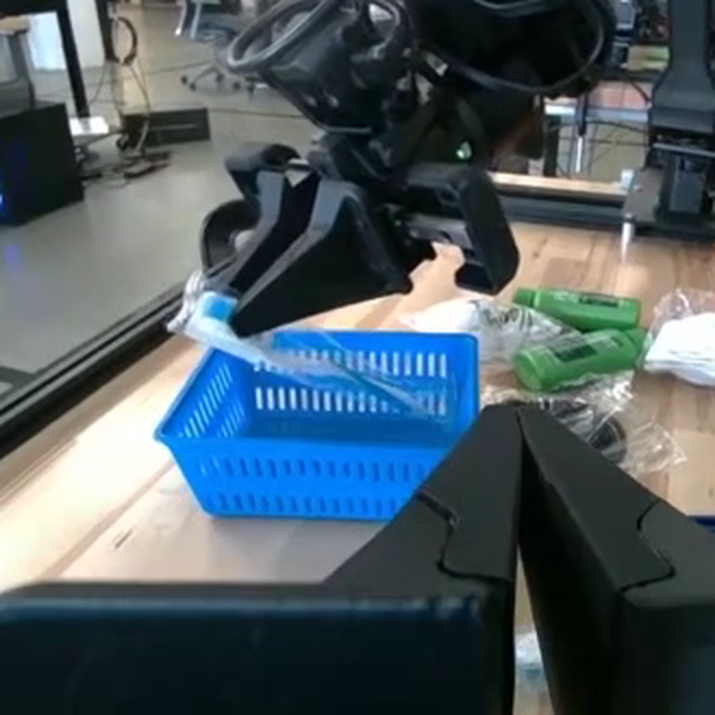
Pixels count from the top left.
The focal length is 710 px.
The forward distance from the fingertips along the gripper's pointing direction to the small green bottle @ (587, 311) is 40.5 cm.
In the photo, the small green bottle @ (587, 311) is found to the right of the gripper.
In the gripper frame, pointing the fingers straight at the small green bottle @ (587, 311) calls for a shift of 9.2 cm to the right and 11.2 cm down.
